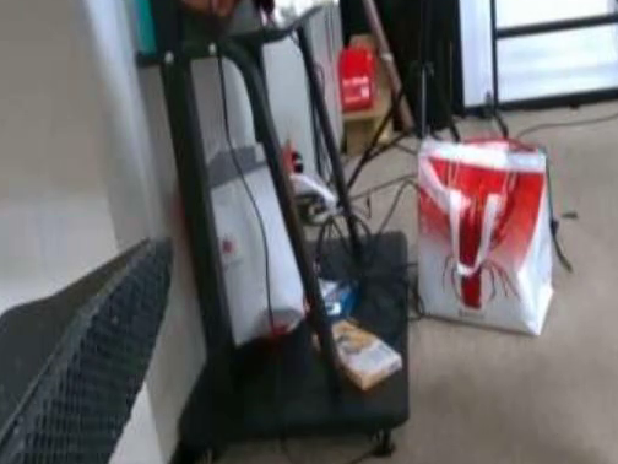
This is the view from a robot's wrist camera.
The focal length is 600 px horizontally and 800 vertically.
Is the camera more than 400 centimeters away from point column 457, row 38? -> no
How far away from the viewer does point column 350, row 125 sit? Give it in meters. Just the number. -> 2.511
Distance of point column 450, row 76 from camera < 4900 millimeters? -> yes
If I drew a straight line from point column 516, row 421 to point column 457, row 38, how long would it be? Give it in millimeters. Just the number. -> 1881
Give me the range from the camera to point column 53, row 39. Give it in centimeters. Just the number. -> 86.9
